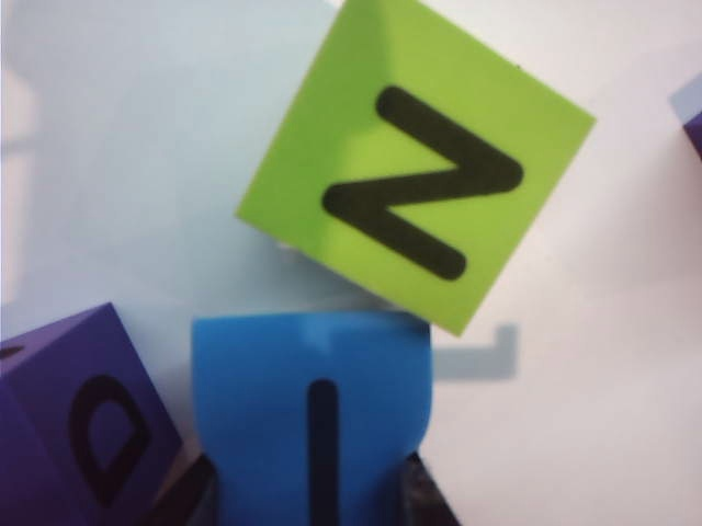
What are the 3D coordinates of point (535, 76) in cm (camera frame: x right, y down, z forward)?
(4.8, -5.2, 13.8)

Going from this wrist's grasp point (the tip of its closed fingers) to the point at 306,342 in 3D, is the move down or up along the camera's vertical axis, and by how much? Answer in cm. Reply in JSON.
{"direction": "up", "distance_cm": 2.2}

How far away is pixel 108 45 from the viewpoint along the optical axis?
0.129 meters

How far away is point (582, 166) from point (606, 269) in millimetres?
32

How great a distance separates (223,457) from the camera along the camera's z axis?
9.8cm

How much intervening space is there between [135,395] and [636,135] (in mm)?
159

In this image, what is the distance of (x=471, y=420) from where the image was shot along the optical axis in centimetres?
16.0

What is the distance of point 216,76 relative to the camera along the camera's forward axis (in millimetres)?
133

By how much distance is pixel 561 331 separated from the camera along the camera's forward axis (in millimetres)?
155

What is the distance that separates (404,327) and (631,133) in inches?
3.72

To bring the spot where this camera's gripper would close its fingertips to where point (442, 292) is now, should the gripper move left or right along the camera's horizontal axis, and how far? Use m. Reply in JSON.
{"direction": "right", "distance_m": 0.024}

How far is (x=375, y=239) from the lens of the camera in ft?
0.285

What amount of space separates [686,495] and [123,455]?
180mm

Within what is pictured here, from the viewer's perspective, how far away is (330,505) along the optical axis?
0.101m

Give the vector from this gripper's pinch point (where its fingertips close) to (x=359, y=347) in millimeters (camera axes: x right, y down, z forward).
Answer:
(9, -21, 6)

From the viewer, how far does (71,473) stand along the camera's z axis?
100 mm

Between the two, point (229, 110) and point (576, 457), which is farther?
point (576, 457)

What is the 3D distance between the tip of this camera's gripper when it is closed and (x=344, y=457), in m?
0.008

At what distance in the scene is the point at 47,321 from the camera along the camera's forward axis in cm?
14.4

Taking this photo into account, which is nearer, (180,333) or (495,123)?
(495,123)

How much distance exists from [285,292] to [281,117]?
49 millimetres

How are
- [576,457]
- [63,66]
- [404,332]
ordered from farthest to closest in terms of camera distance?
[576,457], [63,66], [404,332]

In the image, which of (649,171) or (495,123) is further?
(649,171)

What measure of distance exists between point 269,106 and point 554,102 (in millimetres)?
79

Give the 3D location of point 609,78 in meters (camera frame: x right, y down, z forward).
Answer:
(0.069, -0.052, 0.140)

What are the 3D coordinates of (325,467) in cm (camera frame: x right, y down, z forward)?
(-0.7, 4.1, 10.0)

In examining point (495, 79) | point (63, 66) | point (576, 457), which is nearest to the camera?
point (495, 79)
